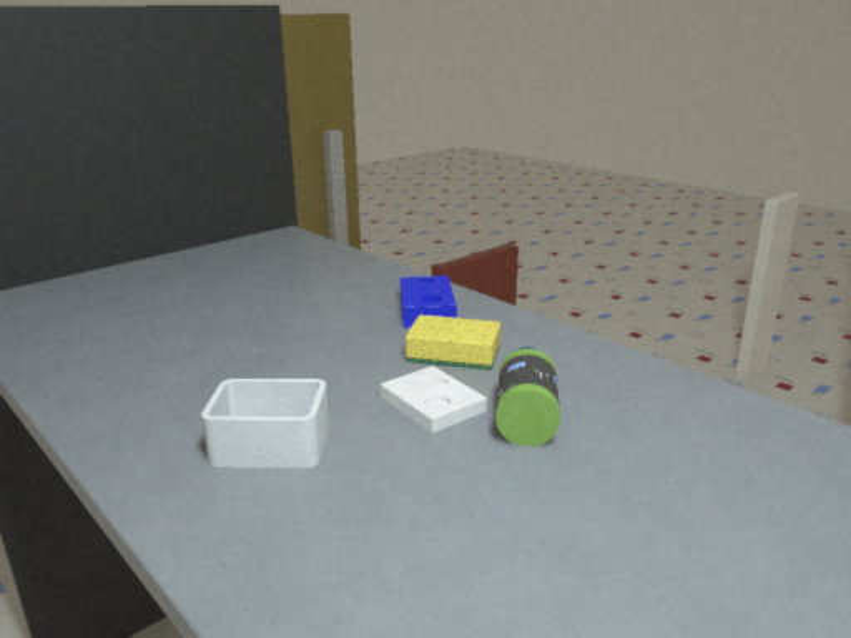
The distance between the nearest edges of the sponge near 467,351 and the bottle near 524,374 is 38 millimeters.
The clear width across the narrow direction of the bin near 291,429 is 71 millimeters.
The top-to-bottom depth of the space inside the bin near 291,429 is 47 millimeters.
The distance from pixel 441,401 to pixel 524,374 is 107 millimeters.
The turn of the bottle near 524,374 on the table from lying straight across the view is 83°.
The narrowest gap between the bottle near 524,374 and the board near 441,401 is 15 millimeters.
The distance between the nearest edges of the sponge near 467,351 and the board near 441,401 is 34 millimeters.
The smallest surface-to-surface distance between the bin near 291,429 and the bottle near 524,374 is 174 millimeters.
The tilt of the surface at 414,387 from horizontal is 0°.
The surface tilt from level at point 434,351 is 89°.
